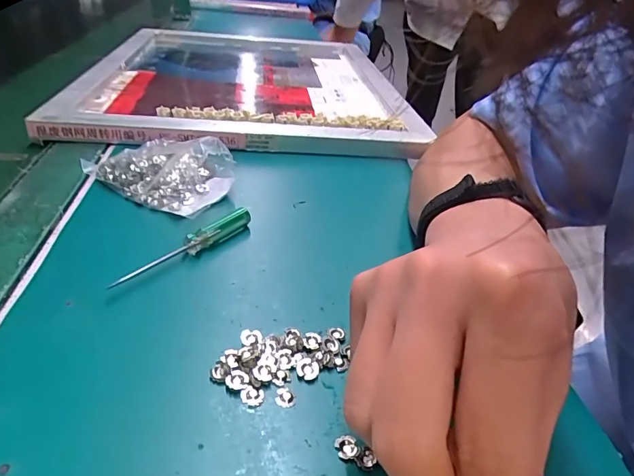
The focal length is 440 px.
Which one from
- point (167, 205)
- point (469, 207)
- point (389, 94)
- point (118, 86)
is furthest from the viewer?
point (389, 94)

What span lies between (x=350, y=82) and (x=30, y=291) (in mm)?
544

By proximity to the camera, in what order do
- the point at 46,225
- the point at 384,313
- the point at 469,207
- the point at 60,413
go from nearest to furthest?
the point at 384,313, the point at 60,413, the point at 469,207, the point at 46,225

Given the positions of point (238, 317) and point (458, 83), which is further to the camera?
point (458, 83)

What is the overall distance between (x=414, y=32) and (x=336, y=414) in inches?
46.51

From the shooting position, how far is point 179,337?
0.802 ft

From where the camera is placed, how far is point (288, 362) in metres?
0.233

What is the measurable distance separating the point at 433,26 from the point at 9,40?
3.263ft

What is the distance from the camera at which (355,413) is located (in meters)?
0.145

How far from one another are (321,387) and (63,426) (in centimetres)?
12.0

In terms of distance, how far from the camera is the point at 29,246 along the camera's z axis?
28.8 cm

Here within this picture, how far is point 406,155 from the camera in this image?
1.562 ft

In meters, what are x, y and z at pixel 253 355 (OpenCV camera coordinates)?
(-0.033, 0.061, 0.230)

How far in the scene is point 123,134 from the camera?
0.423 m

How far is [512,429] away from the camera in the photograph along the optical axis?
0.125 m

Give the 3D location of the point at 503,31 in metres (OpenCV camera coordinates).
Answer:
(0.500, -0.555, 1.221)

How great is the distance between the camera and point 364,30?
60.65 inches

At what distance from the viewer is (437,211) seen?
251mm

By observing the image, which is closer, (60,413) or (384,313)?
(384,313)

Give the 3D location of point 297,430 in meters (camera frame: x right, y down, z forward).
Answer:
(-0.009, 0.089, 0.205)

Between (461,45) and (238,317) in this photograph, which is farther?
(461,45)

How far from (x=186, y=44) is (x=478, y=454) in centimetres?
79.3
